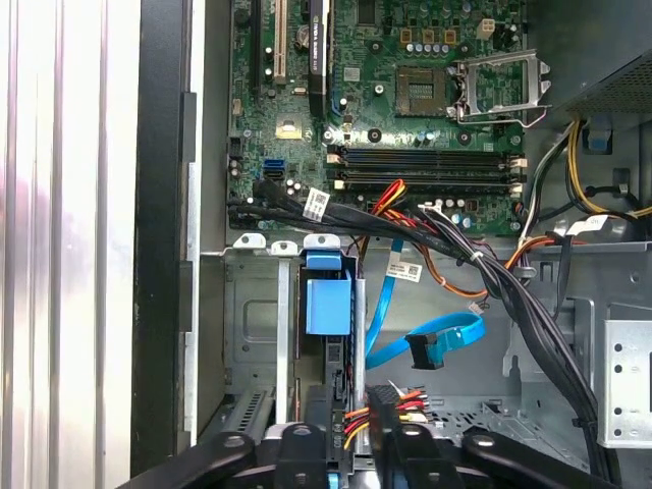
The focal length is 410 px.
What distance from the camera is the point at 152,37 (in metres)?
0.176

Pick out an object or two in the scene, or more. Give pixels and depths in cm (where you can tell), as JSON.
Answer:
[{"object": "blue data cable", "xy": [434, 344]}, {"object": "red-and-yellow power plug", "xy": [412, 404], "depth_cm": 20.5}]

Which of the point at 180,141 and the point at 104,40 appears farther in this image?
the point at 104,40

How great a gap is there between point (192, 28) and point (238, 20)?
0.562 ft

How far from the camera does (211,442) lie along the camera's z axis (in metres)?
0.104

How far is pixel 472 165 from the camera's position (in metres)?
0.329

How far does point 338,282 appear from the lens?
0.193m

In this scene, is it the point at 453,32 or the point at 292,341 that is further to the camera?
the point at 453,32

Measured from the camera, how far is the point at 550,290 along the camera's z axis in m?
0.283

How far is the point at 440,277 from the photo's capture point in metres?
0.328

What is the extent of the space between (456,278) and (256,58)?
0.247 metres

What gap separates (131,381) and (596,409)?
22.8cm

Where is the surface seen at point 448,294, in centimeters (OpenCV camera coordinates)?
(10.8, 4.0, 35.0)

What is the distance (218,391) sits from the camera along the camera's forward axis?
309 mm

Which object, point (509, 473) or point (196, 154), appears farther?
point (196, 154)

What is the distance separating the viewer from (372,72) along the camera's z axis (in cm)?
33.7

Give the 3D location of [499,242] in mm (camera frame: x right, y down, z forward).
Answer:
(150, -5, 343)

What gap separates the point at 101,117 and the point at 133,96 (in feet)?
0.111
